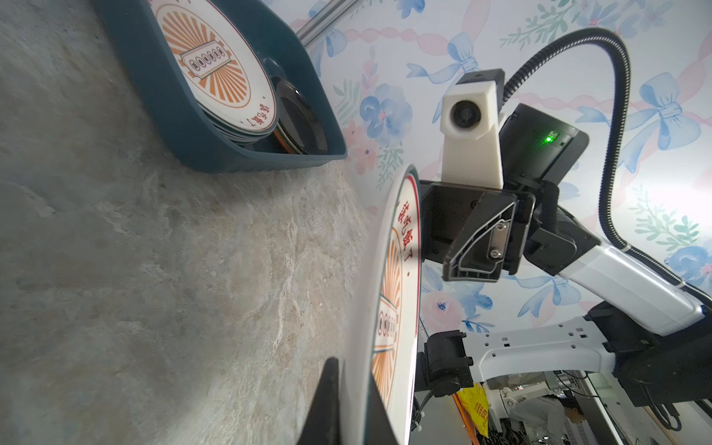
Question: Tell me how far into the scene the bin at pixel (x=181, y=127) sits, measured from the camera. (Unit: centimeters) Roughly is fine.
Answer: It's roughly 22 cm from the lens.

Question: How far off is the dark plate at pixel (x=297, y=116) from whoever took this picture, in centimeters? Roughly is fine.
Answer: The depth is 46 cm.

Question: Under 30 cm from the camera, point (x=412, y=128)? Yes or no?
Answer: No

Question: What's the additional depth of point (x=433, y=95) compared with point (x=144, y=171), in centimeters? Roughly is fine.
Answer: It's 42 cm farther away.

Question: I want to know how far the dark plate at pixel (x=297, y=116) is from point (x=144, y=171). (Unit: centimeters) Roughly is fine.
Answer: Around 29 cm.

Question: Point (x=350, y=358) — depth, in centimeters? Roughly is fine.
Answer: Looks like 7 cm.

Question: Can you tell if point (x=290, y=323) is more than 10 cm away from the camera? Yes or no?
Answer: Yes

Question: Length of the straight line joining point (x=433, y=95) and the bin at pixel (x=181, y=127), in centimeters? Roughly is fine.
Answer: About 61 cm, straight-line.

